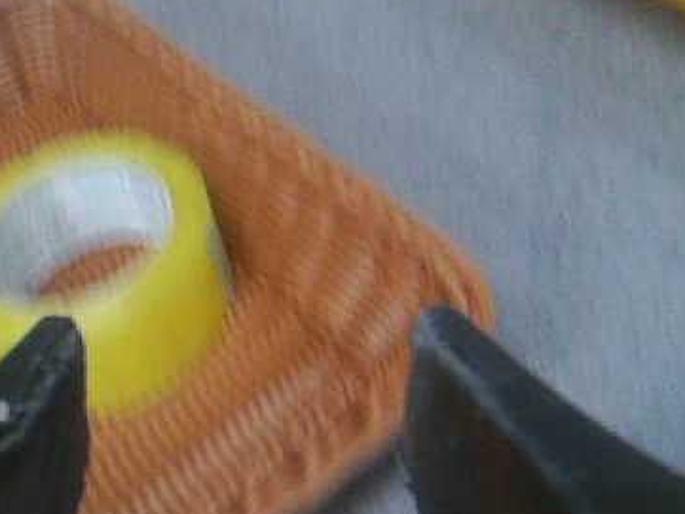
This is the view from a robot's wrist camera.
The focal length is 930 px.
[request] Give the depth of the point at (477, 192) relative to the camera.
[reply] Approx. 42.7 centimetres.
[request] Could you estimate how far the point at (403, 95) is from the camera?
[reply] Approx. 47.7 centimetres.
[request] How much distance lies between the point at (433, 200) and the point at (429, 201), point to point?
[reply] Approx. 0.2 centimetres.
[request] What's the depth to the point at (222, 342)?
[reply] Approx. 36.6 centimetres.
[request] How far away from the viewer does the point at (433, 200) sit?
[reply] Approx. 42.7 centimetres.
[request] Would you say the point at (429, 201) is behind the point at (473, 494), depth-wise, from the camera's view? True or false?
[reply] True.
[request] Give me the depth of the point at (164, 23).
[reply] Approx. 54.5 centimetres.
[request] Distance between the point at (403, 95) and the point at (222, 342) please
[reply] Approx. 17.8 centimetres.
